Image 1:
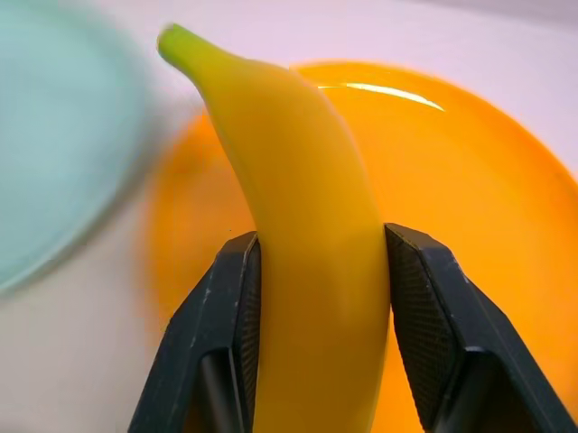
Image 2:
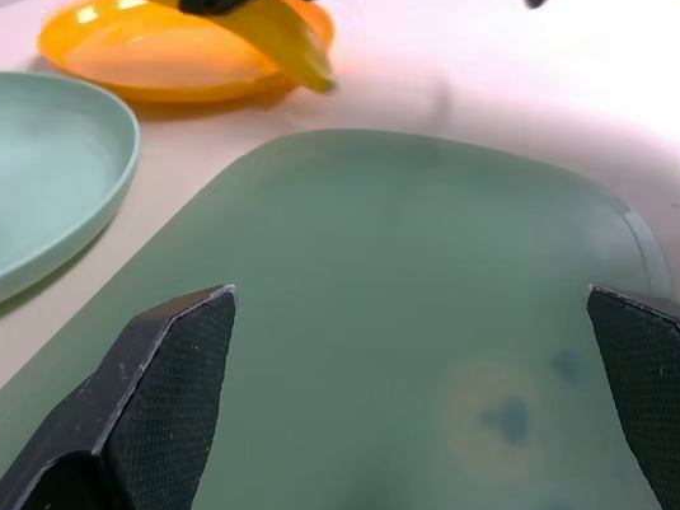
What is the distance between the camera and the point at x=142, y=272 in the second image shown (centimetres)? 21.1
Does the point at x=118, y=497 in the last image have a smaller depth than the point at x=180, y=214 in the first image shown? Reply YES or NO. YES
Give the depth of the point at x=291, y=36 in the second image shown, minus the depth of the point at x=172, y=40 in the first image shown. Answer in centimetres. 19.7
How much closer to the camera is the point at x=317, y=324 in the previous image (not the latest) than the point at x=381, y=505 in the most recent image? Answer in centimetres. 5.5
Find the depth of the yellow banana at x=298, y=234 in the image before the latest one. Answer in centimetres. 8.7
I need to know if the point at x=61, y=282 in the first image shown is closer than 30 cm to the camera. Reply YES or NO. YES
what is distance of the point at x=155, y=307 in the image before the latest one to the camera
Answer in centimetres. 14.1
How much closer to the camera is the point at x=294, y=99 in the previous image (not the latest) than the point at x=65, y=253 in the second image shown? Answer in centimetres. 11.4
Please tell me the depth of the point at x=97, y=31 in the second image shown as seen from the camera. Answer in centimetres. 38.9
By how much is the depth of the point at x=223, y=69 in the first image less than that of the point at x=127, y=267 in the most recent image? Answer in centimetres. 11.3
